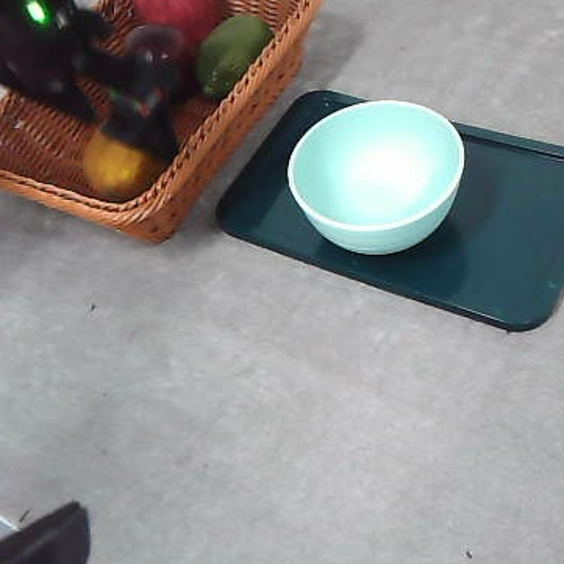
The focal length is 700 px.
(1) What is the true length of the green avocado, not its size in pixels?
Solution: 7.2 cm
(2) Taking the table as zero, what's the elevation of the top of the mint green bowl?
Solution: 5.8 cm
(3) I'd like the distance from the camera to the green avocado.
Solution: 56.1 cm
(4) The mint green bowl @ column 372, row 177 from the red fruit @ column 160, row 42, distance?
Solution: 20.9 cm
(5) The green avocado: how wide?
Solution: 4.2 cm
